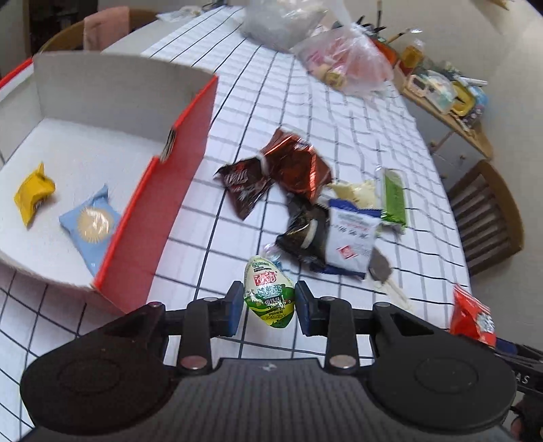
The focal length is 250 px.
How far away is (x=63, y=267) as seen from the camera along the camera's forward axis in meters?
0.176

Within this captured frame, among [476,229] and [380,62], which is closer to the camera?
[380,62]

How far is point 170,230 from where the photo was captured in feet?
0.768

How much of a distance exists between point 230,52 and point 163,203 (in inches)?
18.92

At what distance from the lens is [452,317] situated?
197 millimetres

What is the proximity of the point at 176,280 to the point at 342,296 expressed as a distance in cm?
16.7

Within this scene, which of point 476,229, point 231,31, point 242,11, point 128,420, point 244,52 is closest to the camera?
point 128,420

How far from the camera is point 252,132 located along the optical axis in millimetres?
343

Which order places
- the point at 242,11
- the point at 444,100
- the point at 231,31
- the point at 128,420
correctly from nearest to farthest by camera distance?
the point at 128,420, the point at 231,31, the point at 242,11, the point at 444,100

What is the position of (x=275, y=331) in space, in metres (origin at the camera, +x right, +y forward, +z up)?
(0.006, 0.216, -0.095)

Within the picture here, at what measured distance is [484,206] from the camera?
0.798 m

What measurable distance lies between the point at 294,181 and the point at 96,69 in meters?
0.270

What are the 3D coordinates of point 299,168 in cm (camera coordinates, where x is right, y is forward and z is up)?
(3.4, 27.4, 6.3)

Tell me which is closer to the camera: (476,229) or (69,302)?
(69,302)

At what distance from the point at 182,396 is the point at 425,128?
3.322 ft

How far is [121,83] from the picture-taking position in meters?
0.215

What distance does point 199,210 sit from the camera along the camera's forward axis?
10.07 inches

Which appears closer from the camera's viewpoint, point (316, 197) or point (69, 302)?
point (69, 302)

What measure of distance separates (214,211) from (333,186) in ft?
0.453

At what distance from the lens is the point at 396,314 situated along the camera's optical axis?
0.084 m

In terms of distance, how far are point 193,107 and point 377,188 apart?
0.299 metres

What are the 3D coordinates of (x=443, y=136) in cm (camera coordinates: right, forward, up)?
(67.5, 77.1, 34.6)

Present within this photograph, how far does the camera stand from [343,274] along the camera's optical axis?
268 mm
